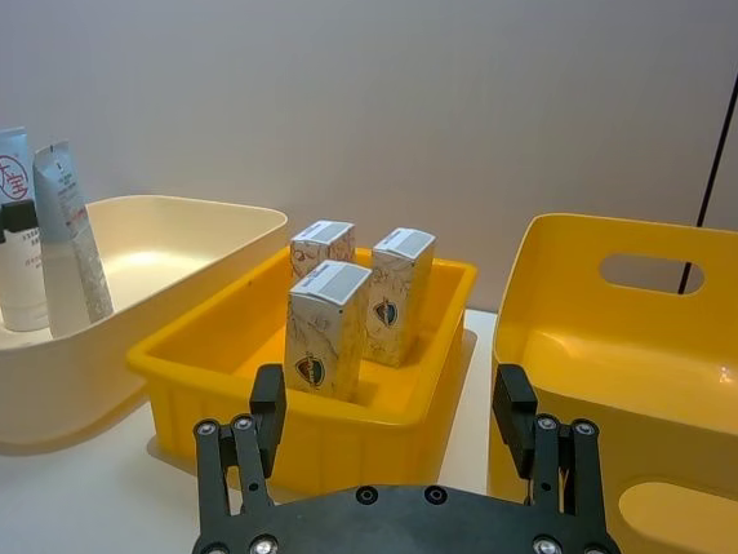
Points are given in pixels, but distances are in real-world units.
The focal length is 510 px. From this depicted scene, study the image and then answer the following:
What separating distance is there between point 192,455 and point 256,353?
0.427ft

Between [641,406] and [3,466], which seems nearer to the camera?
[3,466]

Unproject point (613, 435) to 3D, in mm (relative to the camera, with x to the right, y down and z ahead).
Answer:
(92, 60, 192)

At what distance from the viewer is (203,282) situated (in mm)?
405

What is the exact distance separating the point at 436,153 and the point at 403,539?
429 millimetres

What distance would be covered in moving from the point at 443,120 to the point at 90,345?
354mm

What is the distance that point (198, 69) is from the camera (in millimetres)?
551

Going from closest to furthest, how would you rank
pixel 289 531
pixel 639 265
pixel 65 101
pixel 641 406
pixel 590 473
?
pixel 289 531 < pixel 590 473 < pixel 641 406 < pixel 639 265 < pixel 65 101

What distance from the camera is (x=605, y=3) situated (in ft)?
1.335

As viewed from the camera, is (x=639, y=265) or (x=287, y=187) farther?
(x=287, y=187)

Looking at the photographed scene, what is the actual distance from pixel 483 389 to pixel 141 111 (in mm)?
501

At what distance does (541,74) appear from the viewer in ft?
1.445

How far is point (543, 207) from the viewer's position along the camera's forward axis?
1.571 ft

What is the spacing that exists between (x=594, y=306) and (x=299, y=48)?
375mm

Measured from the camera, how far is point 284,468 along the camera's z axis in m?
0.283

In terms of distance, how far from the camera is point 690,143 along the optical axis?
1.380ft

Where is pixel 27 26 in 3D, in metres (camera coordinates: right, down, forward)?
(-0.419, -0.308, 0.610)

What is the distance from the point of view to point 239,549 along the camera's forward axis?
0.107 m

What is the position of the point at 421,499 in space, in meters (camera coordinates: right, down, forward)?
(0.012, 0.052, 0.117)

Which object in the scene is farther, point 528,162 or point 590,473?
point 528,162

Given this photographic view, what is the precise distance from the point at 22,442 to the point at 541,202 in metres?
0.451

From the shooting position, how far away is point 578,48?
1.391 feet

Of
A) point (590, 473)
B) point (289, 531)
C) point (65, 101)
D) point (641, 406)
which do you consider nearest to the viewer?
point (289, 531)
